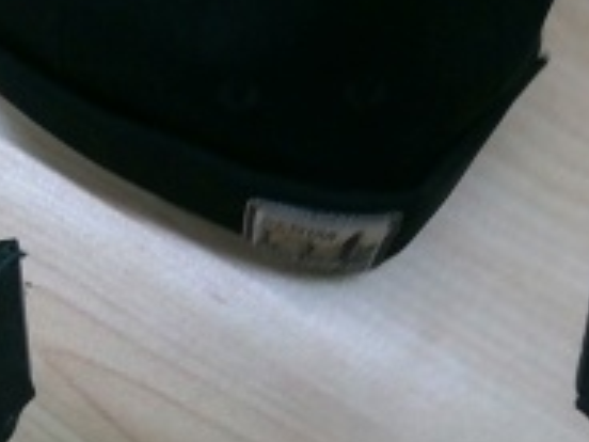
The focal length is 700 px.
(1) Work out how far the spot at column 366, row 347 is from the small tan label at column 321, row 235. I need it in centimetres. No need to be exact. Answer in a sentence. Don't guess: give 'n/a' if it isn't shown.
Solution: I'd say 4 cm.
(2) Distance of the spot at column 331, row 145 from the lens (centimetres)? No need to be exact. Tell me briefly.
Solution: Roughly 14 cm.
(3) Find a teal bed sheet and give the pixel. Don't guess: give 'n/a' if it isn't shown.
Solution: n/a
